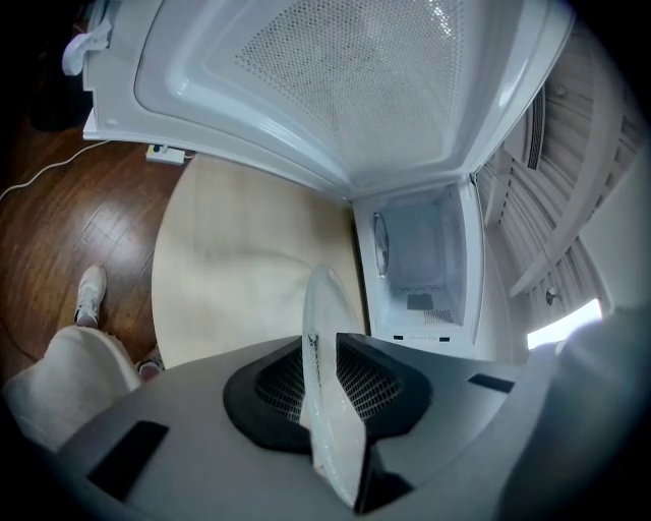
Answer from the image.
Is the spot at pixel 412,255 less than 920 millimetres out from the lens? Yes.
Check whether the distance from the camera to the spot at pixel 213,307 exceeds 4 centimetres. Yes.
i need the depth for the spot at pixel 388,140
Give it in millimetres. 132
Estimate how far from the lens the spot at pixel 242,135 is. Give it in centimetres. 8.6
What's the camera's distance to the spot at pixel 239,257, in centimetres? 12.7
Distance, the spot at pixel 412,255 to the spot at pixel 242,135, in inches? 22.0
